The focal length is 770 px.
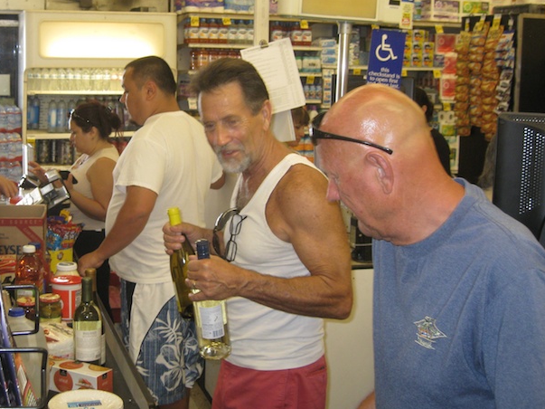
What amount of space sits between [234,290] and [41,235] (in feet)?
4.30

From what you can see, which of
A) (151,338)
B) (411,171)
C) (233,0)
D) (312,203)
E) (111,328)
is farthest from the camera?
(233,0)

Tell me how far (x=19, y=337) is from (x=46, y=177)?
207cm

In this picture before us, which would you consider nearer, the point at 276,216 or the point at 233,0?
the point at 276,216

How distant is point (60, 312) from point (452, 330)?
1466 mm

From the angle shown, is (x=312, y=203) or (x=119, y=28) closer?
(x=312, y=203)

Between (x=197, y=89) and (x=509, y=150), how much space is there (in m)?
1.05

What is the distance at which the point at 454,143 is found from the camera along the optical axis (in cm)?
877

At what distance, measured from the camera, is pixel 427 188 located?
1596 millimetres

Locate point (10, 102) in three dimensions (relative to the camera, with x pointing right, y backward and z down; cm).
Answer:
(-266, -769, -103)

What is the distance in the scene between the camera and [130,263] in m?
3.49

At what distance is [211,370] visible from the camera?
461cm

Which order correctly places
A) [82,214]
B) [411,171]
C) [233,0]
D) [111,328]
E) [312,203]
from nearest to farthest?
[411,171]
[312,203]
[111,328]
[82,214]
[233,0]

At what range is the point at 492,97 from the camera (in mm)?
8192

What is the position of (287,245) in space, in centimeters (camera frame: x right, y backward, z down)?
(5, -231, 12)

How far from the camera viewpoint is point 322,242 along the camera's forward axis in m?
2.21

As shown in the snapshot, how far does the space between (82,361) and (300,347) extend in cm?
65

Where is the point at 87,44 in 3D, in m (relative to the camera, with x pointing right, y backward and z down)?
(-1.81, -7.41, -1.56)

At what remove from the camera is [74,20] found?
7.29 metres

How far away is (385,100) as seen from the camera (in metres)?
1.64

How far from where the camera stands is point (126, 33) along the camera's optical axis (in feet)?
24.6

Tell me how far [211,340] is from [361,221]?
73 centimetres

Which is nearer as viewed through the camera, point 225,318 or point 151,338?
point 225,318
